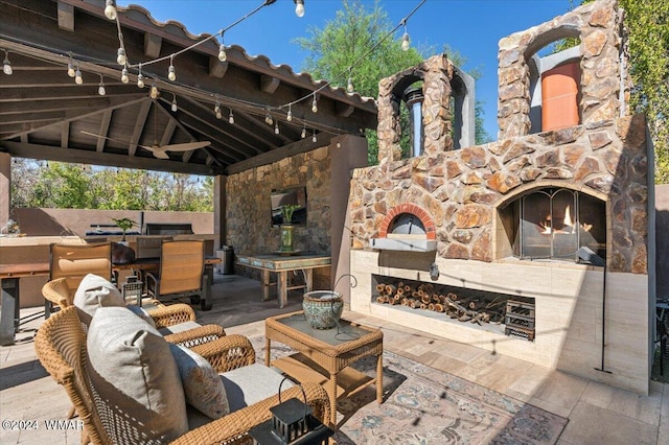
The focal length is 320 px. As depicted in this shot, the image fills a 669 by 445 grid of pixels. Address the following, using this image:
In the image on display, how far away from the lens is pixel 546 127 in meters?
3.65

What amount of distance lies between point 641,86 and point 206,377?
11.0 metres

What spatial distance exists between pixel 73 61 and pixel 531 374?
5.02 metres

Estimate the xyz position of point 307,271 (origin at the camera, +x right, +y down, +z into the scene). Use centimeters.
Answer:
(-46, 85, 554)

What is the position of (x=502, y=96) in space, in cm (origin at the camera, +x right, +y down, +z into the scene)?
(196, -147, 371)

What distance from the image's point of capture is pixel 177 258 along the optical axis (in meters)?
4.31

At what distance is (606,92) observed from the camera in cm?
295

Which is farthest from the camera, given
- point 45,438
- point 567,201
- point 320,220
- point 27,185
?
point 27,185

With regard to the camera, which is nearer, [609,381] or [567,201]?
[609,381]

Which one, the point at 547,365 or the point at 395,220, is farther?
the point at 395,220

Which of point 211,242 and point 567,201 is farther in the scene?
point 211,242

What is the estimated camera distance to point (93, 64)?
2973 mm

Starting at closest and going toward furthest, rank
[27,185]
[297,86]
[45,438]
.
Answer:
[45,438] → [297,86] → [27,185]

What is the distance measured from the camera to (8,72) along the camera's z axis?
107 inches

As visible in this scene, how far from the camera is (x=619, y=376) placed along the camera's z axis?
270 cm

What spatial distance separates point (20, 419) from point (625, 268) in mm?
4793

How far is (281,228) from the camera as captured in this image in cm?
574

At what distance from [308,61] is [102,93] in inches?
395

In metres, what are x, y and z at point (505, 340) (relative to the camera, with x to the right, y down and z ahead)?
(1.81, 1.24, 3.37)

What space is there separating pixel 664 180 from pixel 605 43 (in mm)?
5656

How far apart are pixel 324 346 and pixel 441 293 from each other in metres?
2.62

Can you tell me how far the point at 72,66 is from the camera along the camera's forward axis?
9.37ft

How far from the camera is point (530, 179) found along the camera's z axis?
322 cm
